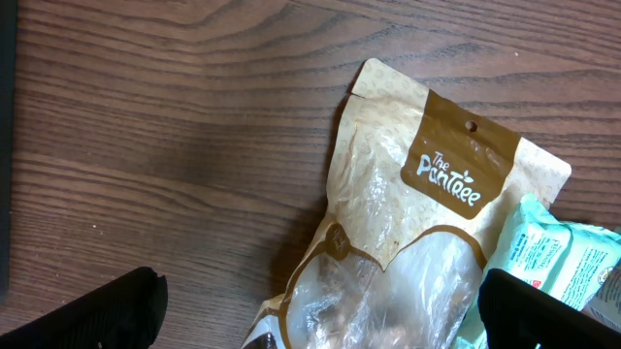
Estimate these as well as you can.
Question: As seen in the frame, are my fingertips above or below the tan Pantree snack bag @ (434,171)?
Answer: below

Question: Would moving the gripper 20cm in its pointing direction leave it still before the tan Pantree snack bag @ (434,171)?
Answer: no

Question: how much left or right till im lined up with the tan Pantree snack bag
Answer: right: 7.1cm

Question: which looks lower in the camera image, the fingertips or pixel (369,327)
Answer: pixel (369,327)

